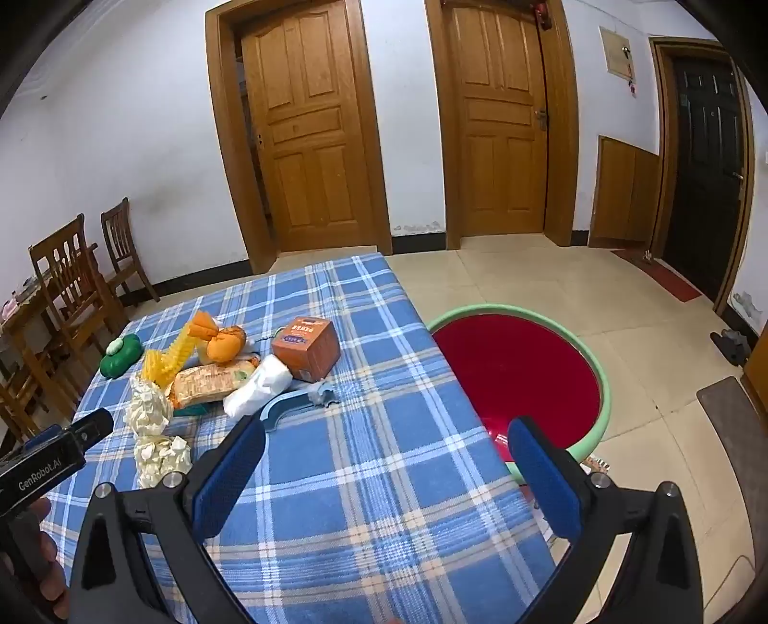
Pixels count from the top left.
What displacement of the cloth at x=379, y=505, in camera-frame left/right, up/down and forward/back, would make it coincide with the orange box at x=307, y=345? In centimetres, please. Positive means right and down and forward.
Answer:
-6.5, -10.7, 7.8
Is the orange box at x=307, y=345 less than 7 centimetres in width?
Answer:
yes
